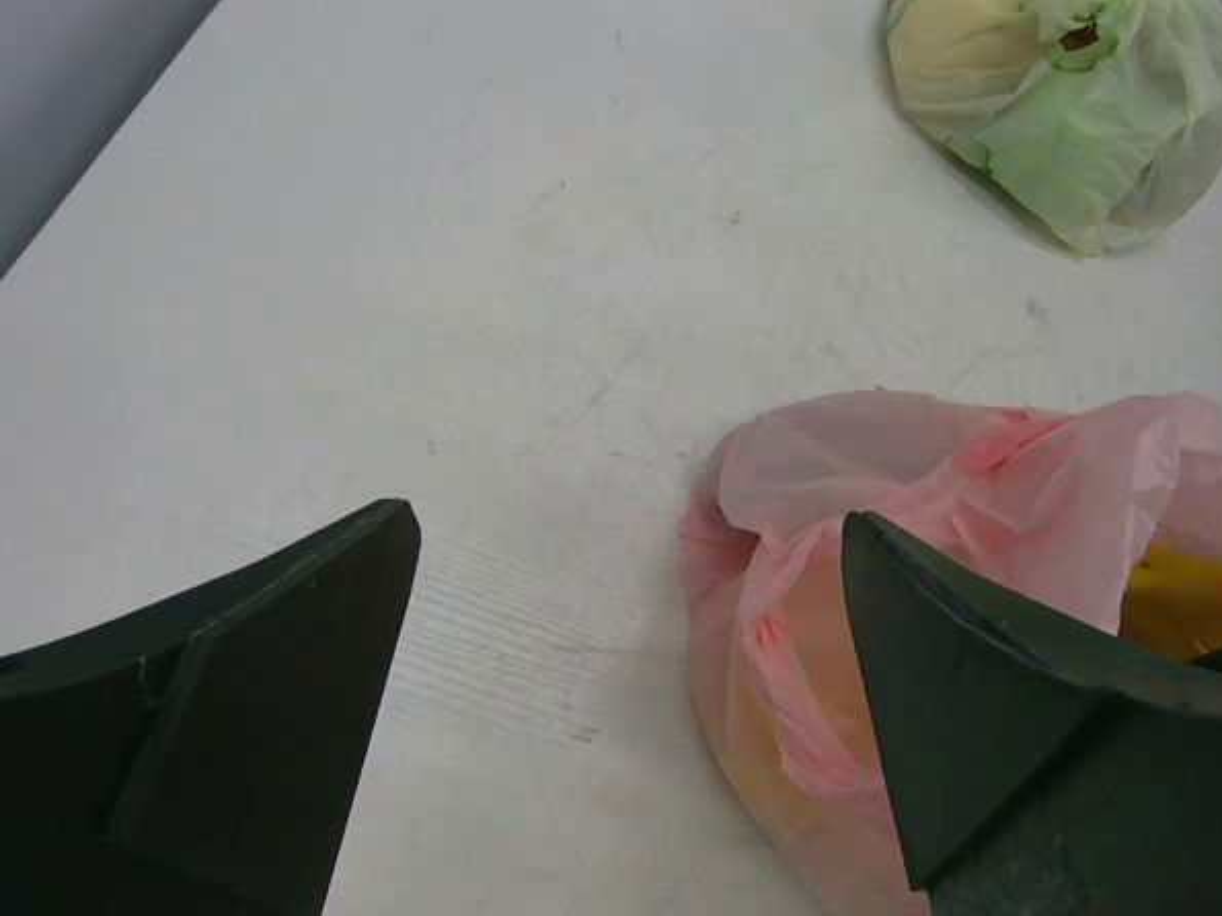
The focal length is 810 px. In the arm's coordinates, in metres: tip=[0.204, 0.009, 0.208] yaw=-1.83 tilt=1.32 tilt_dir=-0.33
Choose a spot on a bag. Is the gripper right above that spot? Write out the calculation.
Bag: at (1075, 64)
Spot straight below the gripper: (509, 669)
Error right in the image ≈ 0.274 m
Error up in the image ≈ 0.327 m
Image right, in the arm's axes = (cos(yaw), sin(yaw)) = (cos(-1.83), sin(-1.83)) = (-0.256, -0.967)
Image up, in the arm's axes = (-sin(yaw), cos(yaw)) = (0.967, -0.256)
Move = error right × image right + error up × image up = 0.274 × (-0.256, -0.967) + 0.327 × (0.967, -0.256) = (0.246, -0.349) m
New position = tip + move = (0.204, 0.009) + (0.246, -0.349) = (0.450, -0.340) m
Distance to move = √(0.246² + (-0.349)²) = 0.427 m
Lined up (within 0.02 m)? 0.427 ≥ 0.02, so no
